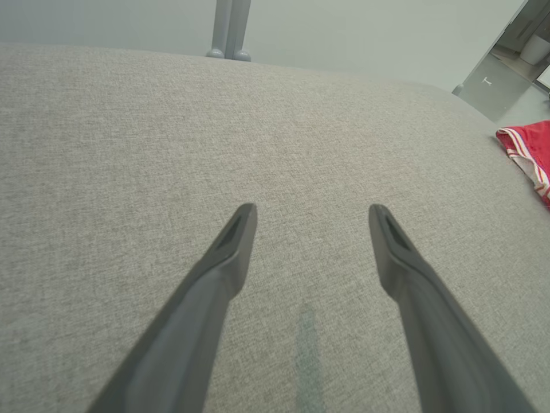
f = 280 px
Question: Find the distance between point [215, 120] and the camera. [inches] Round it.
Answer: 9 inches.

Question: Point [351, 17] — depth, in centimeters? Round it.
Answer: 66 centimeters.

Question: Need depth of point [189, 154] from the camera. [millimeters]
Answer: 195 millimeters.

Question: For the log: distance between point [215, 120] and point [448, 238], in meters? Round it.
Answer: 0.21 meters.

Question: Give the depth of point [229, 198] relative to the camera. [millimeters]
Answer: 179 millimeters.

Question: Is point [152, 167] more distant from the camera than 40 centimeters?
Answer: Nope.

